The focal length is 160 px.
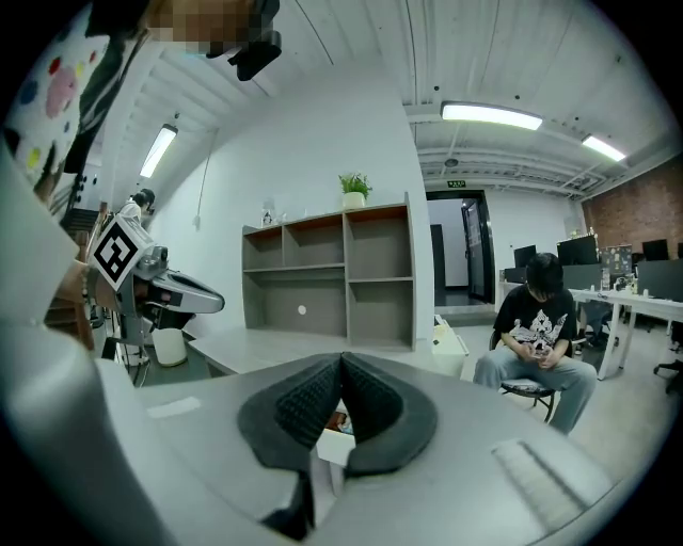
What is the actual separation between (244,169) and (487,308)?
13.966ft

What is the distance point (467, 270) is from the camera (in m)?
3.431

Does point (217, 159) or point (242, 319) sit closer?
point (242, 319)

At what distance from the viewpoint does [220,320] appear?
3.639ft

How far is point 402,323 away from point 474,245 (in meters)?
3.802

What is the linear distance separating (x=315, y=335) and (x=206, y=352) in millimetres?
496

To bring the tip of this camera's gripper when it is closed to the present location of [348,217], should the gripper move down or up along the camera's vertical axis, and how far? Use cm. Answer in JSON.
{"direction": "up", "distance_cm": 28.3}

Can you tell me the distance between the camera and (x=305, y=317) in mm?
839

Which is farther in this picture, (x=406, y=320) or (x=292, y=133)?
(x=292, y=133)

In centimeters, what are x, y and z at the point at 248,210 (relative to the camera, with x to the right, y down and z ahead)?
(-64.4, -42.1, 100.3)

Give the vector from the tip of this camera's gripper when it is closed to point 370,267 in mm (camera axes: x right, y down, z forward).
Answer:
(146, -69, 618)

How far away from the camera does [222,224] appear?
111.6 cm

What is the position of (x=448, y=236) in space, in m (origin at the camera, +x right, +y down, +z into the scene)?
(2.788, -0.888, 3.654)

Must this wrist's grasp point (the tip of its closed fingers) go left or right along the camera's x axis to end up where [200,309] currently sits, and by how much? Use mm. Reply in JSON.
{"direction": "left", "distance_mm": 188}

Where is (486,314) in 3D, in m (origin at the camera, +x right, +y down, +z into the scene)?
(2.860, 0.853, 2.475)

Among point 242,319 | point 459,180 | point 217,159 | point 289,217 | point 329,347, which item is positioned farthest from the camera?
point 459,180

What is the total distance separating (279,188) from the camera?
0.911m

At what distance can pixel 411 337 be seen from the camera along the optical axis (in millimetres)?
597

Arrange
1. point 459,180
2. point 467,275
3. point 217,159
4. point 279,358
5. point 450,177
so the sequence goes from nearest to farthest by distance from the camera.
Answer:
point 279,358 → point 217,159 → point 459,180 → point 450,177 → point 467,275

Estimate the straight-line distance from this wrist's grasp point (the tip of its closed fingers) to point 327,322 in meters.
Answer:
0.723

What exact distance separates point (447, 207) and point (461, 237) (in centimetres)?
85.9

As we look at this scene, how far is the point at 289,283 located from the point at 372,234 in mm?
517

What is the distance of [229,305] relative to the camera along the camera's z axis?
1.058m

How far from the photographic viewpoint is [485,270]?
267.4 centimetres

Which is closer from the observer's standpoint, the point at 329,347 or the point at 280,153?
the point at 329,347

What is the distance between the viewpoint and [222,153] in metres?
1.227

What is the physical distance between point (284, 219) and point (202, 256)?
1.119 metres
